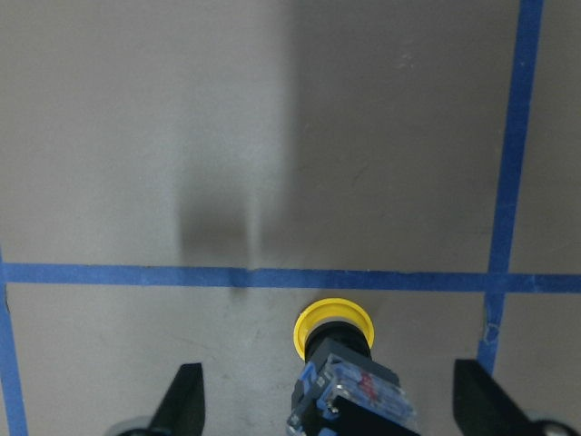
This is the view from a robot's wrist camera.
The range from the camera to the yellow button at pixel (341,364) is six inches.
A string stretched from pixel (311,318) to pixel (457,413) would measure three inches.
The range from the camera to pixel (457,413) is six inches.
